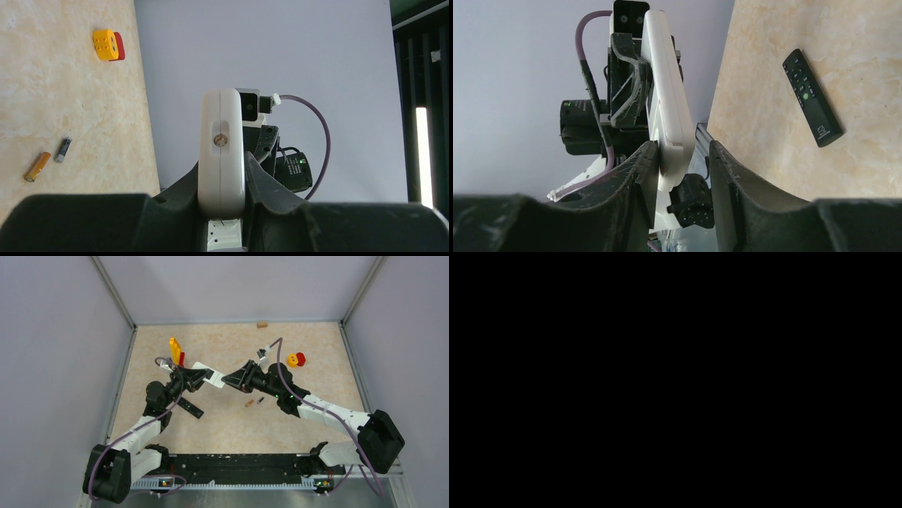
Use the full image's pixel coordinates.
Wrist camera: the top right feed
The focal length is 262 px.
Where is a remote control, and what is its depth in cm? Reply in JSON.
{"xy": [813, 100], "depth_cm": 35.8}
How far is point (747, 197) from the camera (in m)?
0.07
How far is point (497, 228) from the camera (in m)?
0.03
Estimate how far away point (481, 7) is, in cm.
54.2
